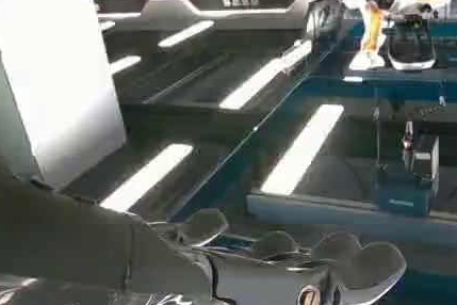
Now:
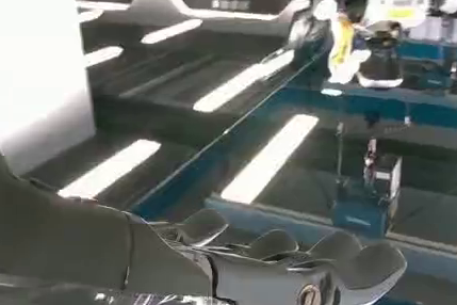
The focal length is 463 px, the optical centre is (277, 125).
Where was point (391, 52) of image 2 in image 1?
[421, 34]
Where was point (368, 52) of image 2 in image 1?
[397, 36]
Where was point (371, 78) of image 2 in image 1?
[404, 61]
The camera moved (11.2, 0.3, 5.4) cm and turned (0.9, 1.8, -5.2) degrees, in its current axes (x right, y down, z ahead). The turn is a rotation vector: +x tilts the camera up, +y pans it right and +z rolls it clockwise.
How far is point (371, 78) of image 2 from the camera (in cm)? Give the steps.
Match in image 1: (404, 61)
Lens distortion: small
Corrected for the turn = (404, 61) rotated by (-0.9, -1.8, 5.2) degrees = (393, 80)
Shift in x = 393 - 371 = 22 px
Pixels from centre = 393 - 277 = 116 px
Depth = (focal length · move right - pixels from centre · move ahead) / shift = (463 · 11.2 - 116 · 5.4) / 22 = (5185.6 - 626.4) / 22 = 4559.2 / 22 = 207.2 cm
